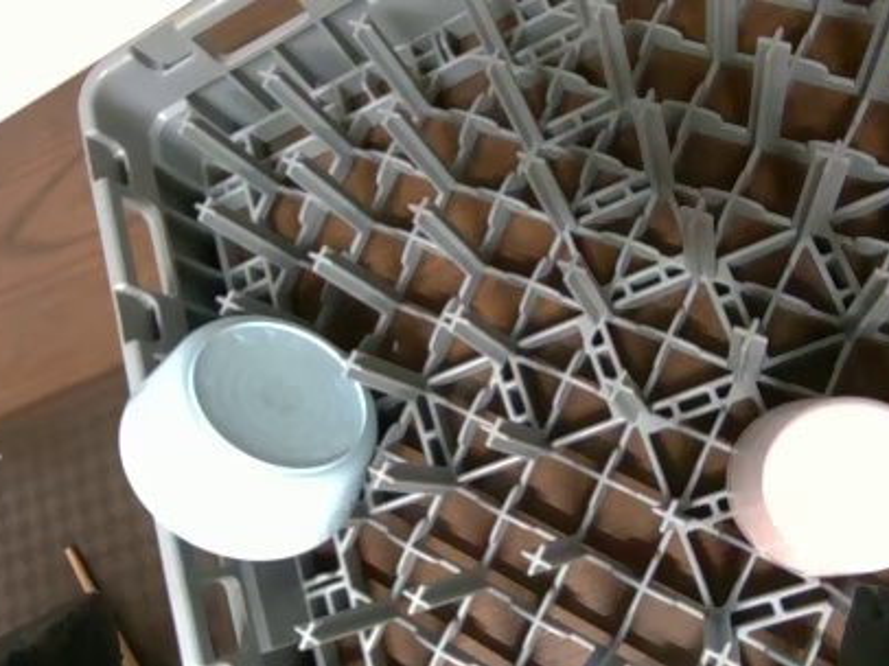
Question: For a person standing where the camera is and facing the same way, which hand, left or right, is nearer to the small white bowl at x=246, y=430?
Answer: Left

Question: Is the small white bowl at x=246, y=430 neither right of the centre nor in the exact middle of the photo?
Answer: Yes

